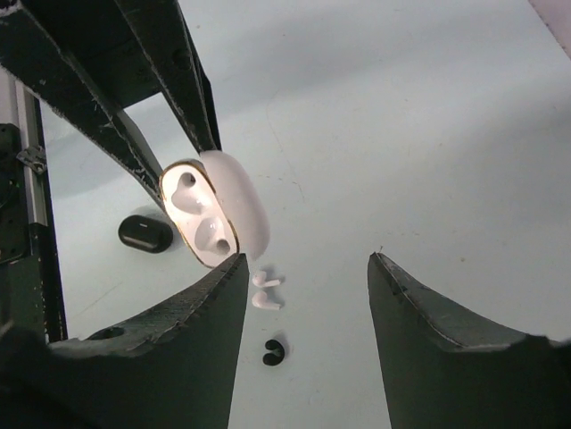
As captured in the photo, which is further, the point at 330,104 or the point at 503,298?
the point at 330,104

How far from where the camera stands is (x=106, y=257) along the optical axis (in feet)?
1.567

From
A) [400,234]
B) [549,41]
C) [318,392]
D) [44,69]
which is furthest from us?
[549,41]

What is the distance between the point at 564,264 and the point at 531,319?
74 mm

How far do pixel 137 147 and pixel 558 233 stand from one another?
44.6cm

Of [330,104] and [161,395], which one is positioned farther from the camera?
[330,104]

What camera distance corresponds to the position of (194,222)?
174mm

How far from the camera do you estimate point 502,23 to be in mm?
509

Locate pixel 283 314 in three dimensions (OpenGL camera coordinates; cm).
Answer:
(-0.2, -11.0, -42.7)

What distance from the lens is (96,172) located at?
0.518 metres

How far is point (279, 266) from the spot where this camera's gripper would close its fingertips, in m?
0.299

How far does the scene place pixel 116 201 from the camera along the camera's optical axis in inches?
19.68

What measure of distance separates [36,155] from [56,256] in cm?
14.9

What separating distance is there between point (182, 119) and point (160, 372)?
0.135 m

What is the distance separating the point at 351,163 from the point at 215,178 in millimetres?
332

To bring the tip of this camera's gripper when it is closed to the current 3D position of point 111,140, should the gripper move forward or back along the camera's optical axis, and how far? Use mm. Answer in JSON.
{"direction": "forward", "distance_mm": 22}

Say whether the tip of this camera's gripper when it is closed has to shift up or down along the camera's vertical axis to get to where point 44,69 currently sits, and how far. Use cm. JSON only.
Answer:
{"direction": "up", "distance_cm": 7.0}

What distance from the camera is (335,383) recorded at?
397 millimetres

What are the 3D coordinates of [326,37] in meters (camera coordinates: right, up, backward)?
(0.059, 0.251, -0.540)

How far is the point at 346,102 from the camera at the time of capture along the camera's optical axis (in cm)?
50.2

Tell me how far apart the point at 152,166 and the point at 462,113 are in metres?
0.421

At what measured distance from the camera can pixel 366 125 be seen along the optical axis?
1.598 ft

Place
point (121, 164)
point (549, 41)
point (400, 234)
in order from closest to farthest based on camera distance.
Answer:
point (121, 164), point (400, 234), point (549, 41)

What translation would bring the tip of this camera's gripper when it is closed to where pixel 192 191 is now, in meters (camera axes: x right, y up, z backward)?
(-0.050, 0.028, -0.025)

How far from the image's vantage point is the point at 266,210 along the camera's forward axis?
469 mm

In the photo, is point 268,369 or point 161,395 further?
point 268,369

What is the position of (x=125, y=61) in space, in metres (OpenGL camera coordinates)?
(-0.076, 0.073, -0.187)
